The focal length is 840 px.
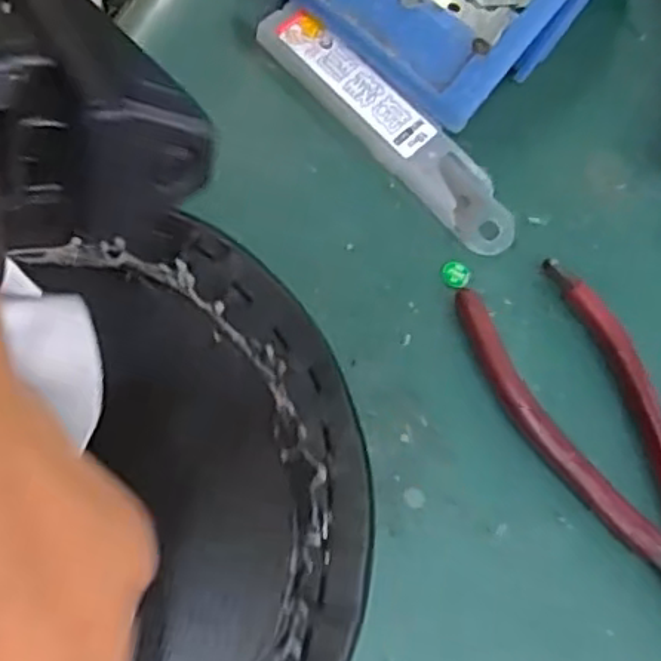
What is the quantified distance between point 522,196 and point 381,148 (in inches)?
2.29

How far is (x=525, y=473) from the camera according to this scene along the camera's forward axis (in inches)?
11.88

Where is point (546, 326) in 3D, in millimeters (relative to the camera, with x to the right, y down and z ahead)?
(79, -3, 321)

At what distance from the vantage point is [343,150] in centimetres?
32.2

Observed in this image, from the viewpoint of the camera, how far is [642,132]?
0.349m

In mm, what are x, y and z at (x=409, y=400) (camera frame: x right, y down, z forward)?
(27, 23, 304)

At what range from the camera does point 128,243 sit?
24.4cm

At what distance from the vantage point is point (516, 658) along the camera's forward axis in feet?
0.935

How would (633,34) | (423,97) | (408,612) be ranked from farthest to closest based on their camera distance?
(633,34) → (423,97) → (408,612)

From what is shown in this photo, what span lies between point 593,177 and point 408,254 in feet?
0.273

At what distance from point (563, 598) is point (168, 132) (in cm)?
20.7

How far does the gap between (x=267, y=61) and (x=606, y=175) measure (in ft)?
0.469

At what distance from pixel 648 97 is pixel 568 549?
187 mm

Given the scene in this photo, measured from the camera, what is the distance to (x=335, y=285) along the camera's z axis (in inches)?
12.22

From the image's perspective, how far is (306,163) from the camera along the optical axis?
0.322 meters

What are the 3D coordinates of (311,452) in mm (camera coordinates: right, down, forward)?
(-6, 33, 238)

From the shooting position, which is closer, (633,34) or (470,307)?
(470,307)

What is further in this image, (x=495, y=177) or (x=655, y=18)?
(x=655, y=18)

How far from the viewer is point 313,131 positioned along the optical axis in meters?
0.324

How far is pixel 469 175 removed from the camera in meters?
0.324

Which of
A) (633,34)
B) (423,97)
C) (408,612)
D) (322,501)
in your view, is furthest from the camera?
(633,34)

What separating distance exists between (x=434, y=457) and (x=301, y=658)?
93mm

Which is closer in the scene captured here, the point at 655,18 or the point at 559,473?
the point at 559,473
